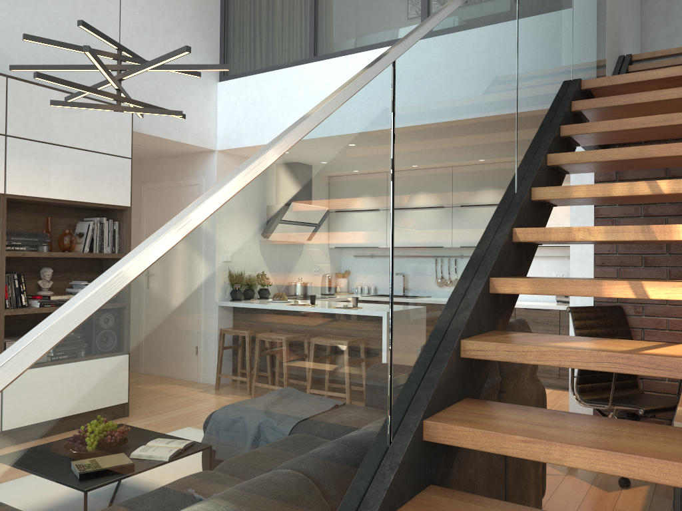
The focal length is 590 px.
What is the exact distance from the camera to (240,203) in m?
0.97

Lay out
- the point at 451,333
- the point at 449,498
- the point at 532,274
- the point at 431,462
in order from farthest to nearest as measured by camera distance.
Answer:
the point at 532,274 → the point at 451,333 → the point at 431,462 → the point at 449,498

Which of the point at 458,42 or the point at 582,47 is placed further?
the point at 582,47

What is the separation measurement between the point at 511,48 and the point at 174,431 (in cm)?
196

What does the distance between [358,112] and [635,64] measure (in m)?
4.80

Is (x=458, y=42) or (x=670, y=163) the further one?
(x=670, y=163)

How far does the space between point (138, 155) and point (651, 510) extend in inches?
220

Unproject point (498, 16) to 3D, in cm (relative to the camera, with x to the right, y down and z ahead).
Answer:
(57, -86, 212)

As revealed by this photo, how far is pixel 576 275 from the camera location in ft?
13.7

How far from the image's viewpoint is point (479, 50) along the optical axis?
1952 millimetres

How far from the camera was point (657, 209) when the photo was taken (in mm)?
3910

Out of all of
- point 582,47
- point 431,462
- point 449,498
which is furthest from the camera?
point 582,47

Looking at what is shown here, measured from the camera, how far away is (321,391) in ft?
3.84

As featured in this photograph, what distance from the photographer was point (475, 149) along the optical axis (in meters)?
1.92

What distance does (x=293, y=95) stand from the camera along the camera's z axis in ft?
18.2

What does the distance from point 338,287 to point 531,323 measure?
531cm

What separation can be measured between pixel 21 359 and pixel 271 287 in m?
0.45

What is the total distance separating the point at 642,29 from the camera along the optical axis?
7.66m

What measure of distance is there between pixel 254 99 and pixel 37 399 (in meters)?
5.41

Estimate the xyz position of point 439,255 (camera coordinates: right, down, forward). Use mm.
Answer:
(280, -1, 1674)

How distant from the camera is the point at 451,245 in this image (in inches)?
68.9

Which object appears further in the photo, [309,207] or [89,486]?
[309,207]

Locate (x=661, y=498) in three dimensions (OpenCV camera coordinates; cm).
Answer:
(174, 132, 320)
